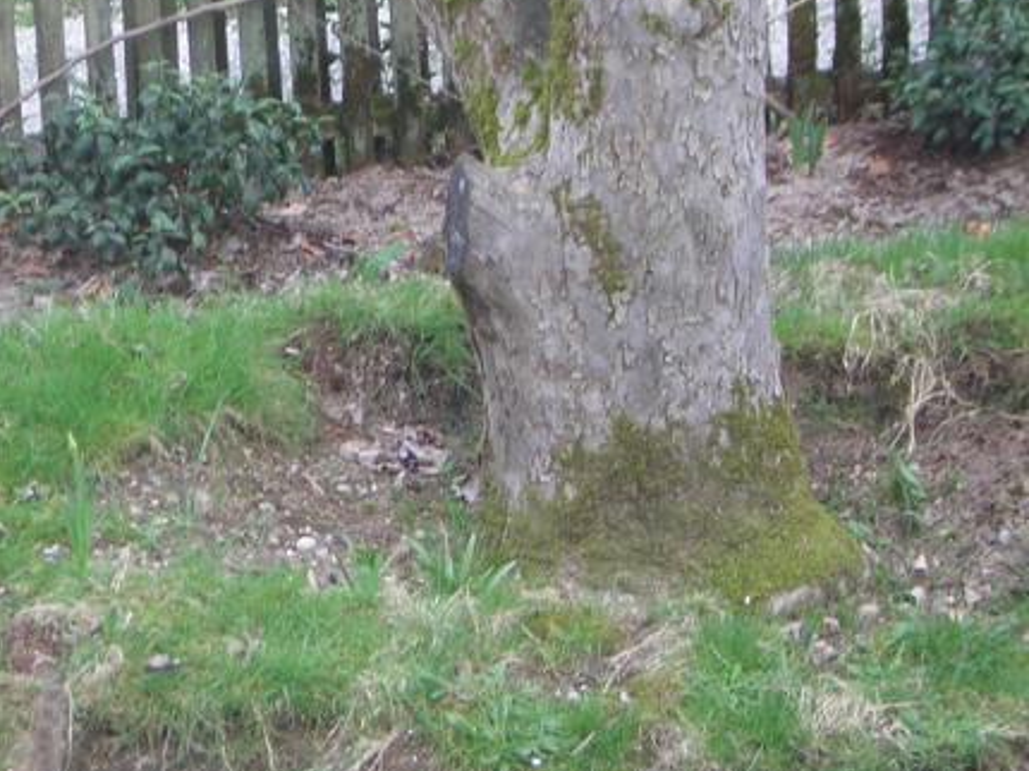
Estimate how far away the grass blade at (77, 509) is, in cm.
740.0
